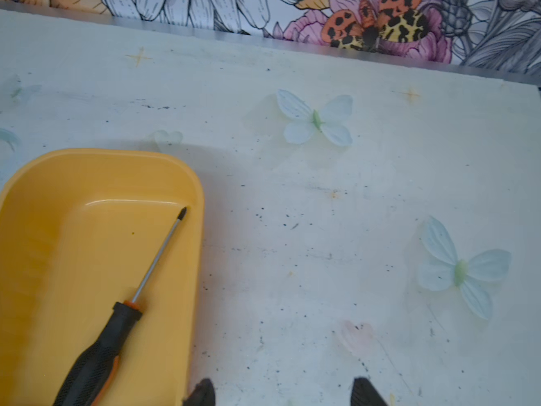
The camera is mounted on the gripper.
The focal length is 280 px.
Distance from the jaw tips to the bin at (x=5, y=274) along the approach axis (cm)? Reply in plain English.
12.5 cm or so.
Left or right of the gripper: the bin at (x=5, y=274)? Reply in plain English.
Left, I think.
Please find the distance between the screwdriver at (x=101, y=350) and the gripper's fingertips. (Unit: cm) Reply in plain English.
20.1 cm away.
